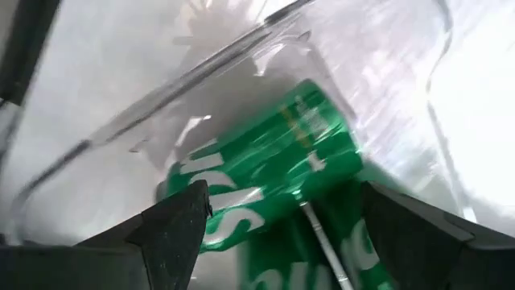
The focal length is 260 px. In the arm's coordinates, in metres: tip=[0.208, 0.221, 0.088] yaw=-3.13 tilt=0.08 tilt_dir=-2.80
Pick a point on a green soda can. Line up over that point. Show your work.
Green soda can: at (283, 157)
Spot straight below the gripper: (278, 162)
Offset right in the picture ≈ 0.003 m
Offset up in the picture ≈ 0.002 m
Picture right, in the arm's axes = (cos(yaw), sin(yaw)) = (cos(-3.13), sin(-3.13)) = (-1.000, -0.012)
Picture up, in the arm's axes = (-sin(yaw), cos(yaw)) = (0.012, -1.000)
Move = offset right × picture right + offset up × picture up = 0.003 × (-1.000, -0.012) + 0.002 × (0.012, -1.000) = (-0.003, -0.002) m
Goal = tip + move = (0.208, 0.221) + (-0.003, -0.002) = (0.205, 0.219) m
Distance to move = √((-0.003)² + (-0.002)²) = 0.004 m
Lined up already (within 0.02 m)? 0.004 < 0.02, so yes
